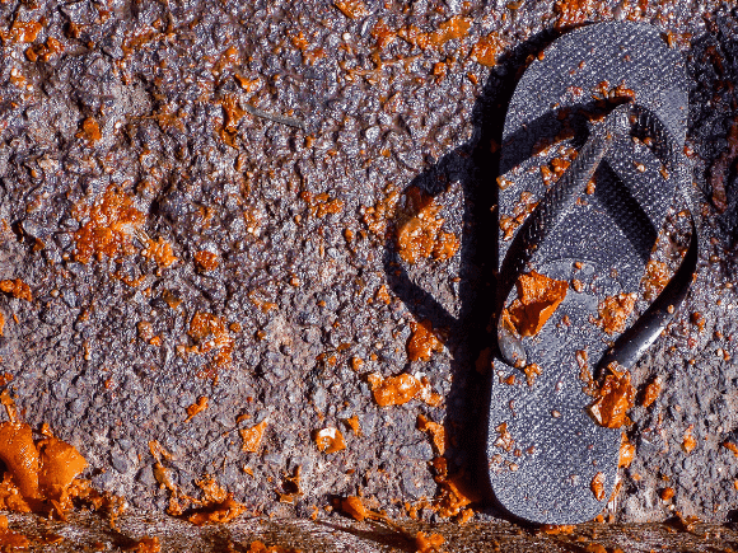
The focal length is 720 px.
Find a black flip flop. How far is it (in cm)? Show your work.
Position in the image: (583, 262)
Endpoints: (545, 521), (617, 22)
Size in the image = √((617 − 545)² + (521 − 22)²) = 504 px
True size ≈ 26.8 cm
Distance = focal length × true size / size in the image = 720 × 26.8 / 504 = 38.3 cm
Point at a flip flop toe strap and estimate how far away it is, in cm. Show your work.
Position in the image: (650, 210)
Endpoints: (597, 370), (643, 106)
Size in the image = √((643 − 597)² + (370 − 106)²) = 268 px
True size ≈ 13.9 cm
Distance = focal length × true size / size in the image = 720 × 13.9 / 268 = 37.3 cm
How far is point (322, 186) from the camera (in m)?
0.384
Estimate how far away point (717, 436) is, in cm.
39.6
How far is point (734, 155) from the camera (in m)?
0.390
